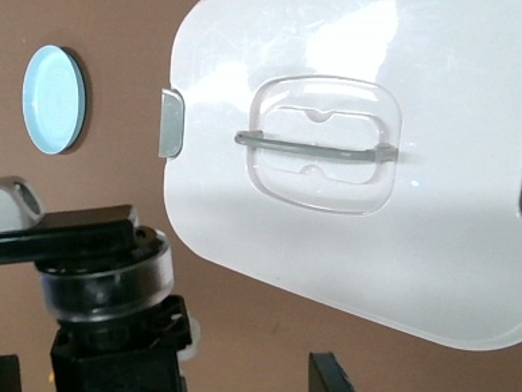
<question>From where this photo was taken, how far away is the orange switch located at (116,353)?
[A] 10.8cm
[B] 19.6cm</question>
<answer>[A] 10.8cm</answer>
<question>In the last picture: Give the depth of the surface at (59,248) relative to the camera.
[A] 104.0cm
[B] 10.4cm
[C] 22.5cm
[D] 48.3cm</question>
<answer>[B] 10.4cm</answer>
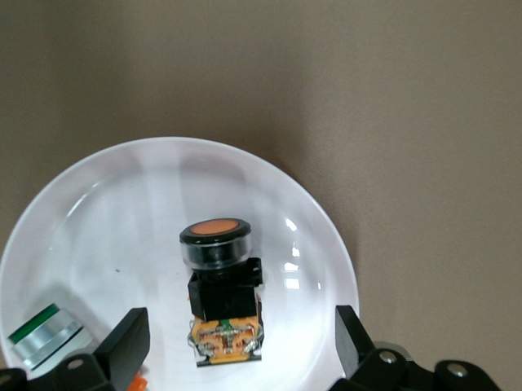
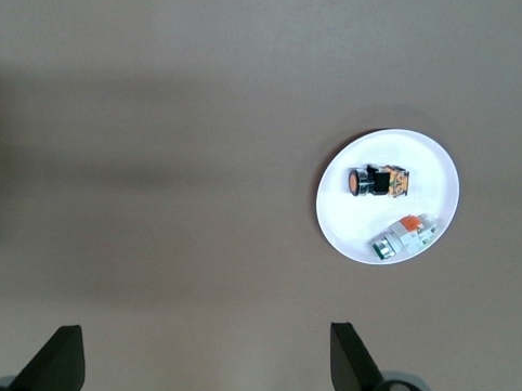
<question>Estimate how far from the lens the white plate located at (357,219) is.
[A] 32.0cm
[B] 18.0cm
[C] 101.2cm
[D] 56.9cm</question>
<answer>[D] 56.9cm</answer>
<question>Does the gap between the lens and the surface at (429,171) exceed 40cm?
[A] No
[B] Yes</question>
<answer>[B] Yes</answer>
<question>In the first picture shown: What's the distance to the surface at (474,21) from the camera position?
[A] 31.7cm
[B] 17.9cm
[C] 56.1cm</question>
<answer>[A] 31.7cm</answer>
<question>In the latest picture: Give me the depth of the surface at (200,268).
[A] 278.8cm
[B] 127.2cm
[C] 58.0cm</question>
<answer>[C] 58.0cm</answer>
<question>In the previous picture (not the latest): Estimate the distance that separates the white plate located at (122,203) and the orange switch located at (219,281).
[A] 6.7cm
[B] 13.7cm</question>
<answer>[A] 6.7cm</answer>
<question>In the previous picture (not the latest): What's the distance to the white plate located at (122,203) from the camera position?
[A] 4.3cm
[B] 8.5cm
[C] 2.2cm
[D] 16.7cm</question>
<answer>[D] 16.7cm</answer>
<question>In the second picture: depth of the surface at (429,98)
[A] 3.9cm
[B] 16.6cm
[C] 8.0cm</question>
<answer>[B] 16.6cm</answer>
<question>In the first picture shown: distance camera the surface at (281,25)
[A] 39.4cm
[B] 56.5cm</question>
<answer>[A] 39.4cm</answer>
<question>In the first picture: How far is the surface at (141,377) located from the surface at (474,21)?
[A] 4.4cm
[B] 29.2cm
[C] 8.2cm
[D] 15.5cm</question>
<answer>[B] 29.2cm</answer>
